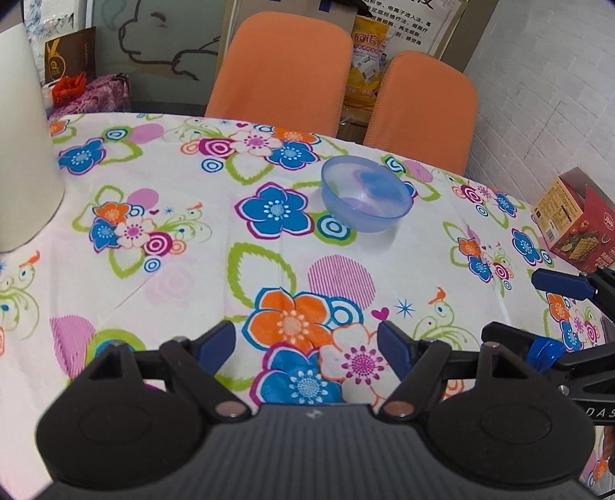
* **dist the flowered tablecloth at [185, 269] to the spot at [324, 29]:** 740 millimetres.
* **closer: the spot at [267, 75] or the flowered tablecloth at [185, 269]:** The flowered tablecloth at [185, 269].
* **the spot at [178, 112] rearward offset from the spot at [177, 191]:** 942 millimetres.
